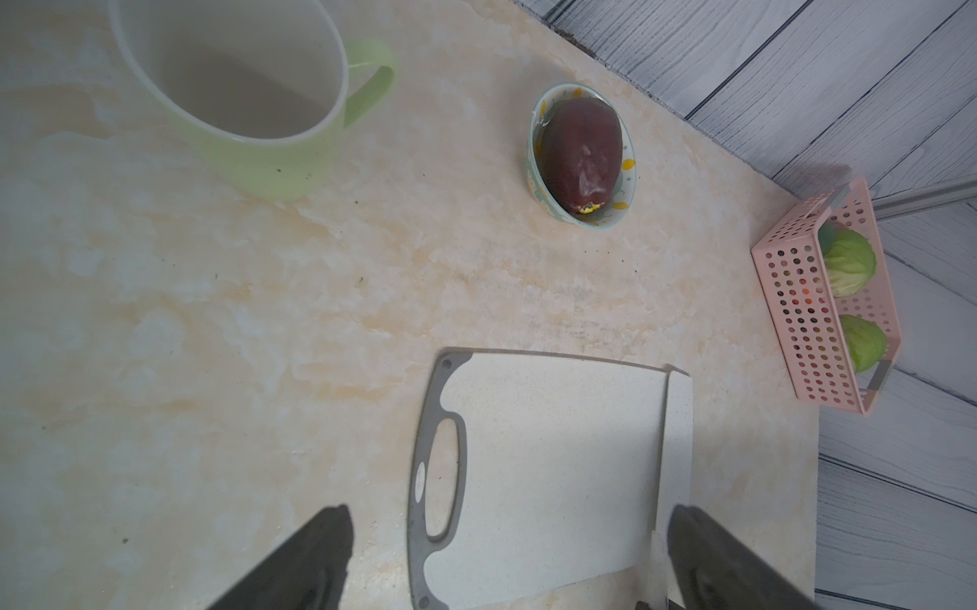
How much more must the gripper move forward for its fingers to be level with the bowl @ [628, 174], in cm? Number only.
29.2
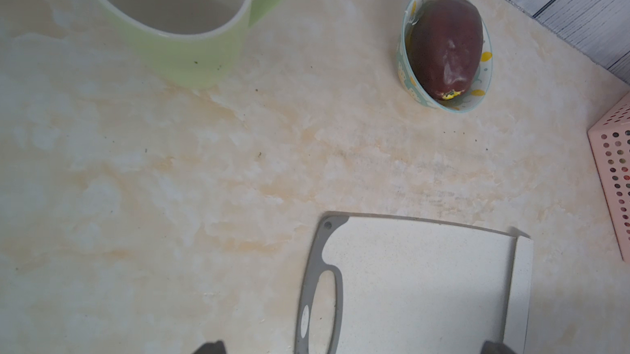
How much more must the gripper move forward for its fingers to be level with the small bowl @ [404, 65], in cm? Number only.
22.4
